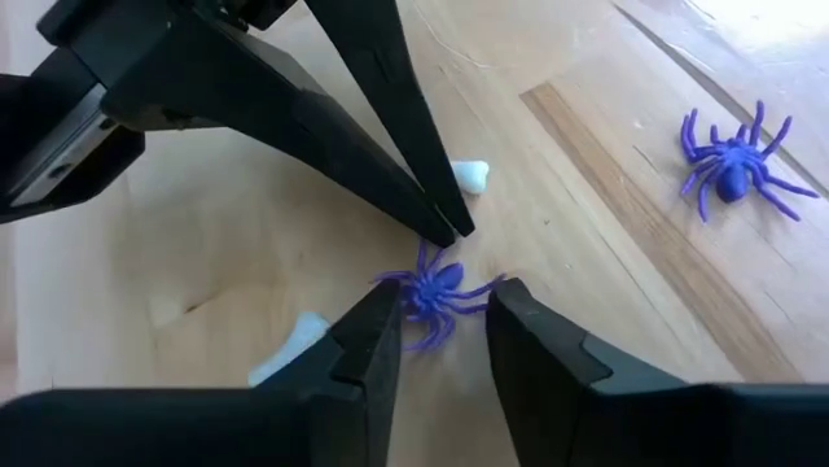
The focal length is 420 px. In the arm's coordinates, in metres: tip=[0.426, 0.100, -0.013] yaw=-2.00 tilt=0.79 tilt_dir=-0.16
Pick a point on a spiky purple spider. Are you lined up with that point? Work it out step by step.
Spiky purple spider: at (430, 283)
Where the gripper would land, going straight down: (452, 302)
Offset right in the picture ≈ -0.005 m
Offset up in the picture ≈ 0.004 m
Picture right, in the arm's axes = (cos(yaw), sin(yaw)) = (cos(-2.00), sin(-2.00)) = (-0.416, -0.909)
Picture up, in the arm's axes = (-sin(yaw), cos(yaw)) = (0.909, -0.416)
Move = offset right × picture right + offset up × picture up = -0.005 × (-0.416, -0.909) + 0.004 × (0.909, -0.416) = (0.006, 0.003) m
New position = tip + move = (0.426, 0.100) + (0.006, 0.003) = (0.432, 0.103) m
Length of the move = √(0.006² + 0.003²) = 0.007 m
Lined up (within 0.02 m)? 0.007 < 0.02, so yes
